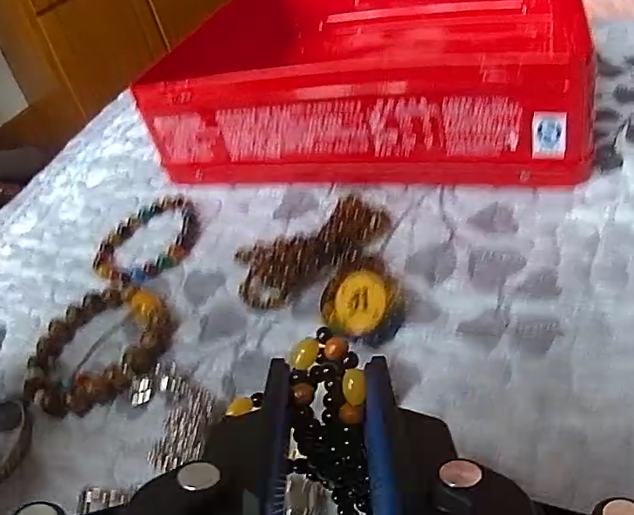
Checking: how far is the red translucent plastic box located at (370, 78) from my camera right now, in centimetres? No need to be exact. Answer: about 23cm
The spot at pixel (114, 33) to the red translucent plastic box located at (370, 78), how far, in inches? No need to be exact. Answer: about 63in
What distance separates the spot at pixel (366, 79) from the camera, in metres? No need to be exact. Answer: about 0.23m
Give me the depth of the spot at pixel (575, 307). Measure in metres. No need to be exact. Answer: about 0.19m
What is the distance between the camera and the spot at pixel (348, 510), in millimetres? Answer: about 113mm
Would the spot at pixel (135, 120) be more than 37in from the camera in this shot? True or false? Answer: false
